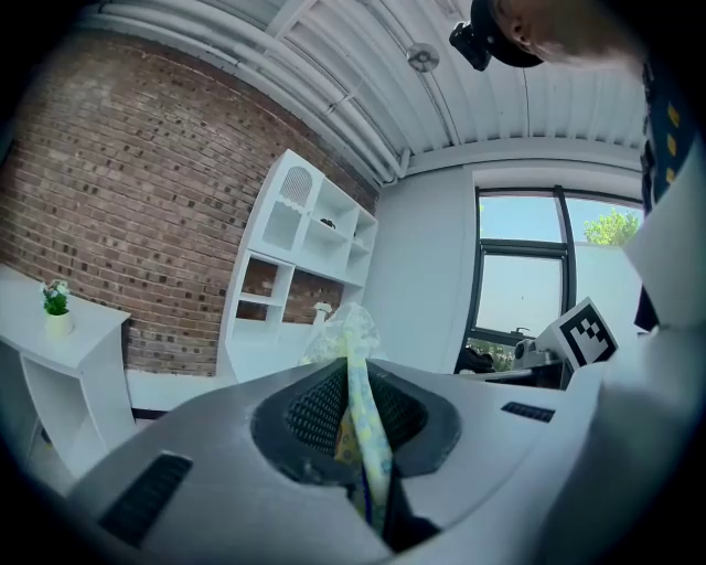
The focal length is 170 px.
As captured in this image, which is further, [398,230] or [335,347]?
[398,230]

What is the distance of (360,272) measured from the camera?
150.2cm

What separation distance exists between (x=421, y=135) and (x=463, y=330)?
1998 millimetres

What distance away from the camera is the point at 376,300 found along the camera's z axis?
1659mm

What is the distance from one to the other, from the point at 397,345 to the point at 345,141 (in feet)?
6.55

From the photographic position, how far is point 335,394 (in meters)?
0.08

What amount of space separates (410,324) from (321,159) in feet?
5.74

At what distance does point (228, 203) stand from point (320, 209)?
0.70m

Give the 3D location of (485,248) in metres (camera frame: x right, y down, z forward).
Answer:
(1.296, -0.288, 1.335)

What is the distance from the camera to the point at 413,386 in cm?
6.6

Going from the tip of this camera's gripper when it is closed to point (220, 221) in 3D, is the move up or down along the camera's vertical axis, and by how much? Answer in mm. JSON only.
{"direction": "up", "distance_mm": 420}

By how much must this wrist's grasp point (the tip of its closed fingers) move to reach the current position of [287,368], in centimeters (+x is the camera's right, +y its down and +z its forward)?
(-31.4, 37.4, 59.9)

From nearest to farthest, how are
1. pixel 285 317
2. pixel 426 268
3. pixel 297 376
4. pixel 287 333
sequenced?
1. pixel 297 376
2. pixel 287 333
3. pixel 285 317
4. pixel 426 268

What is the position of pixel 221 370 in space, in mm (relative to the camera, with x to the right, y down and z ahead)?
(-857, 605, 845)

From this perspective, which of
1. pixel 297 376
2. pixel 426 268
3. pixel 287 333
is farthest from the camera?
pixel 426 268

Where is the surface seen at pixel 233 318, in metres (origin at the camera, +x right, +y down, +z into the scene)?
(-0.606, 0.204, 0.736)

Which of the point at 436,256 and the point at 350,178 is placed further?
the point at 350,178

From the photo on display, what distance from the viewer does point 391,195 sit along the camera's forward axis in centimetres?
190.7

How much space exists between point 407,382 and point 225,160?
4.642ft

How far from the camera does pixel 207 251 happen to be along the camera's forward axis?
835 millimetres

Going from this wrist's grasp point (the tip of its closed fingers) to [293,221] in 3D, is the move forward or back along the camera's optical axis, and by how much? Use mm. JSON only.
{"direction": "forward", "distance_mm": 822}

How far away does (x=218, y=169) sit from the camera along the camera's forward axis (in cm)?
79.2

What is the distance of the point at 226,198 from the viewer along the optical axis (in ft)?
2.86

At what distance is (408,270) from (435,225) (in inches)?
20.54

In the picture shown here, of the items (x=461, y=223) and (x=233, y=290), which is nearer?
(x=233, y=290)

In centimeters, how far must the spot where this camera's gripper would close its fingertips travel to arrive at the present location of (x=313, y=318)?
146.4

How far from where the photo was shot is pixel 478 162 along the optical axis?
50.30 inches
